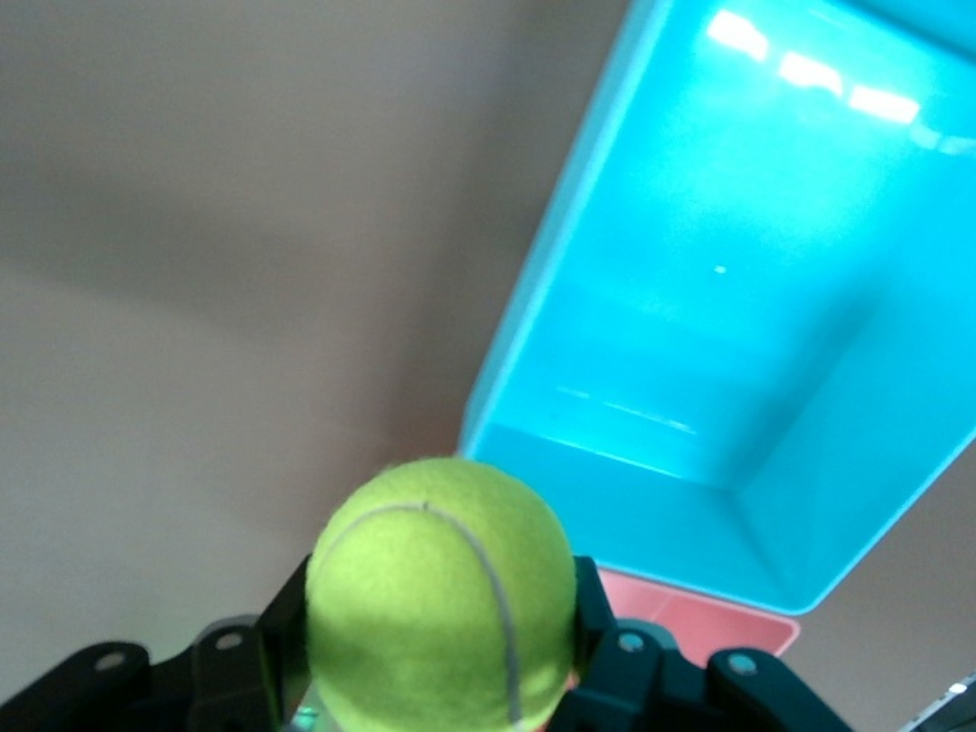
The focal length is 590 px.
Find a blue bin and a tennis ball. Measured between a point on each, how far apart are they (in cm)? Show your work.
Blue bin: at (726, 377), depth: about 39.8 cm
Tennis ball: at (443, 578), depth: about 11.5 cm
Gap in the image plane: about 17.2 cm
Depth gap = 39.8 - 11.5 = 28.3 cm
Straight-line distance = sqrt(gap in the image plane^2 + depth gap^2) = sqrt(17.2^2 + 28.3^2) = 33.1 cm
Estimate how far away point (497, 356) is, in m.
0.345
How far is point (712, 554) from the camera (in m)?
0.380
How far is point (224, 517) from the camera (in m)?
0.452
